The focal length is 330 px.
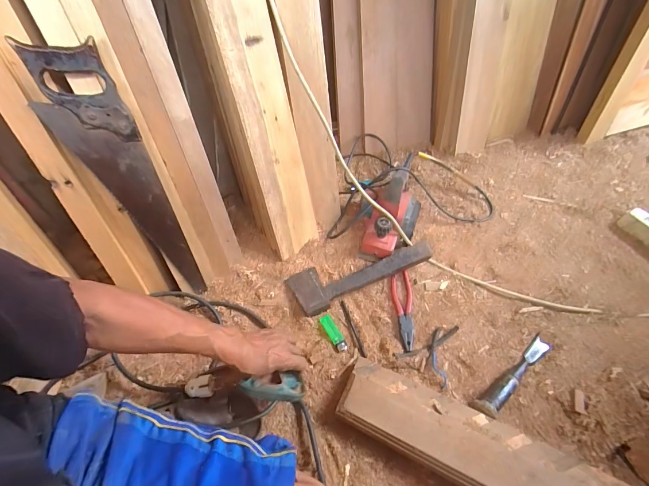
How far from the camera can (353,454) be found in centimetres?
57.0

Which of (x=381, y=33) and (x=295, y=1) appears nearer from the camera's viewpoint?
(x=295, y=1)

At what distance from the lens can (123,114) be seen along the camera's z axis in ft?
1.60

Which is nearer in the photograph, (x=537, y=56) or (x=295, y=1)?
(x=295, y=1)

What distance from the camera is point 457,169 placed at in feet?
3.34

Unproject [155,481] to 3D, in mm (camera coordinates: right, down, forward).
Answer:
(-162, 229, 314)

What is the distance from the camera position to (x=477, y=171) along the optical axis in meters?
1.02

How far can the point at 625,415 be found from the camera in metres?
0.62

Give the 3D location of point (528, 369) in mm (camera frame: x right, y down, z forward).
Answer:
(410, 255, 654)

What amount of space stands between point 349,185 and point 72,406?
2.658ft

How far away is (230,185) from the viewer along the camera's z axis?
0.94 m

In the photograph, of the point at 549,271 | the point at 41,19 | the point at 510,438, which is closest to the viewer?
the point at 41,19

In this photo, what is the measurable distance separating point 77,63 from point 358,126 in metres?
0.82

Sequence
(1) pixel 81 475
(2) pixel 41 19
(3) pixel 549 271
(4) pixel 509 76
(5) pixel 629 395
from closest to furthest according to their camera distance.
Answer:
(1) pixel 81 475 → (2) pixel 41 19 → (5) pixel 629 395 → (3) pixel 549 271 → (4) pixel 509 76

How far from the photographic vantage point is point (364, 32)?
980mm

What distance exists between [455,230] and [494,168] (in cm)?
31.5

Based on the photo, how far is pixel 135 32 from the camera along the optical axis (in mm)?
474

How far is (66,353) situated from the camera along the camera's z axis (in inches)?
11.56

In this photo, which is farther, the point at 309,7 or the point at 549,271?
the point at 549,271

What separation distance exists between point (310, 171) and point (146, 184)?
385 millimetres

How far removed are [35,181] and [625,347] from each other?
1.32 metres

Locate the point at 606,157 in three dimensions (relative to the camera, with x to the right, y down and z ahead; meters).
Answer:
(0.973, -0.294, 1.122)

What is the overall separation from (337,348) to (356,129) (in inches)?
29.53
